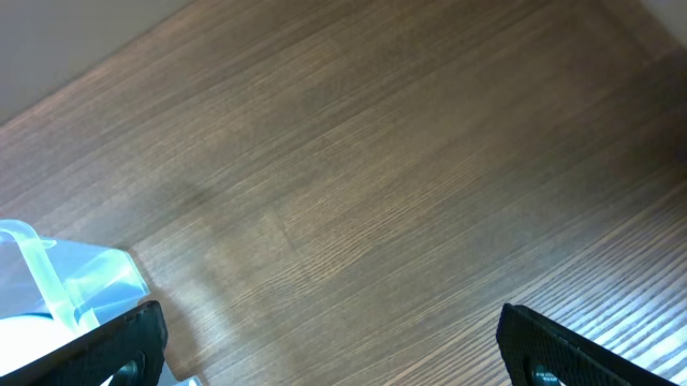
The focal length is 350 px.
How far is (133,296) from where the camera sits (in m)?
0.375

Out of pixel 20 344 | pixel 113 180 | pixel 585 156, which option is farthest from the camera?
pixel 113 180

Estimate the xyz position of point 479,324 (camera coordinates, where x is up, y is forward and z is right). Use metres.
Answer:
(-0.137, 0.356, 0.143)

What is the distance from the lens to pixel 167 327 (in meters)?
0.380

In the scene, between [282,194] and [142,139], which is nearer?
[282,194]

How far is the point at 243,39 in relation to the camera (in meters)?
0.438

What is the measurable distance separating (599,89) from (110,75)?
59.2cm

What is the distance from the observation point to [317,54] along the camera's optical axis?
1.398 ft

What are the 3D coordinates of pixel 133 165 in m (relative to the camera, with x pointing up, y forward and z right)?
(0.031, 0.418, -0.250)

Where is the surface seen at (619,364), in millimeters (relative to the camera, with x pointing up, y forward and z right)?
(-31, 62, 50)

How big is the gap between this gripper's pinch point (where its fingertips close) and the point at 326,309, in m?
0.291

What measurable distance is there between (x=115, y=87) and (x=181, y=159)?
0.450 feet

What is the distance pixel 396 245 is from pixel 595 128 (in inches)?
10.09

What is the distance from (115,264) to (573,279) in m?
0.492

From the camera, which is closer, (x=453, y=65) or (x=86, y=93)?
(x=453, y=65)

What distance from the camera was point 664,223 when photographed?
0.359 m

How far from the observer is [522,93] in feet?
1.301

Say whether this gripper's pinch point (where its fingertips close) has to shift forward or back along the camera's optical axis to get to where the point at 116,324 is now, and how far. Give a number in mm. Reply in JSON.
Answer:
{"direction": "back", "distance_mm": 20}

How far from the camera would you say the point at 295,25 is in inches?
17.15

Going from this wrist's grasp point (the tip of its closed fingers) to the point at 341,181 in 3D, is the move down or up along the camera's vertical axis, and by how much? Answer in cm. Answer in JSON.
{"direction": "up", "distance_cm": 4.6}

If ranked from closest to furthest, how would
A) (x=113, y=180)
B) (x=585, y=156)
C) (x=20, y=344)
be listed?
(x=20, y=344) < (x=585, y=156) < (x=113, y=180)

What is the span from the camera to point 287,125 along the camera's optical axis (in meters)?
0.412

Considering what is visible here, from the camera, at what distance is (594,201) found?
369mm

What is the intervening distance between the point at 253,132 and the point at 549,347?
38.5cm

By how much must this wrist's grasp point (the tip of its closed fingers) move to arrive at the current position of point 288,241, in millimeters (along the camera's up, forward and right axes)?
(-21, 292, -58)

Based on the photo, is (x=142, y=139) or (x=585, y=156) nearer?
(x=585, y=156)

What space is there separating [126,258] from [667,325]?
0.571 metres
